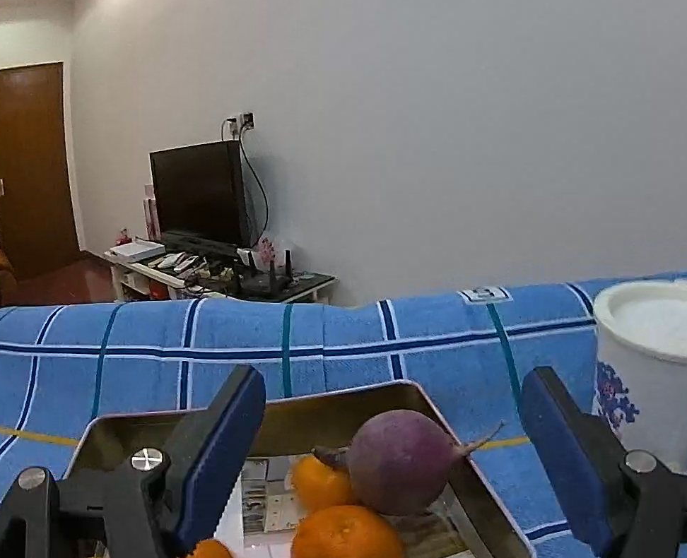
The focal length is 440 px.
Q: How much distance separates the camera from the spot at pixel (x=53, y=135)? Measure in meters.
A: I'd say 3.485 m.
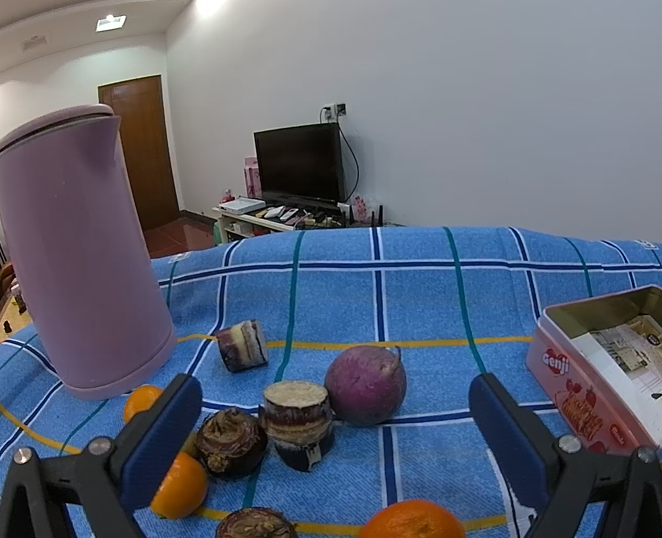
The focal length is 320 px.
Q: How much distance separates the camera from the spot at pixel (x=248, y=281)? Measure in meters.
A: I'd say 0.311 m.
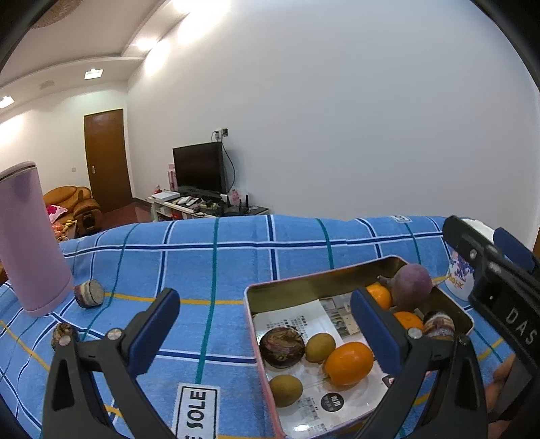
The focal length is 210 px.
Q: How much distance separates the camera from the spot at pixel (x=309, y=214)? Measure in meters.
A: I'd say 1.397 m.
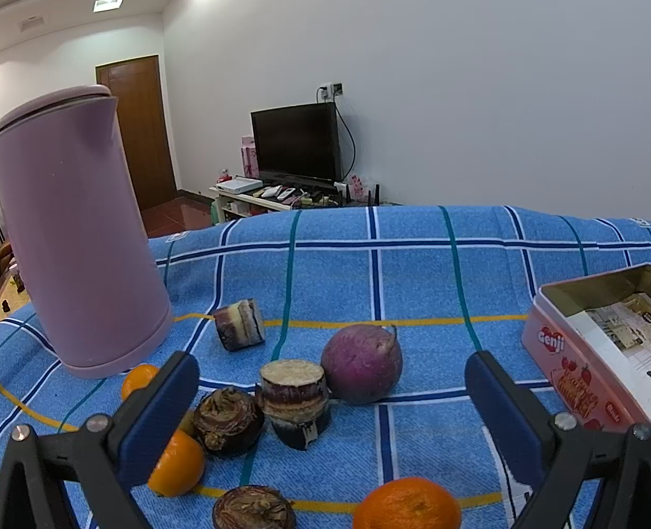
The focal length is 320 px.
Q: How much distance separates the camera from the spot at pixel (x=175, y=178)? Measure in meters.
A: I'd say 3.988 m.
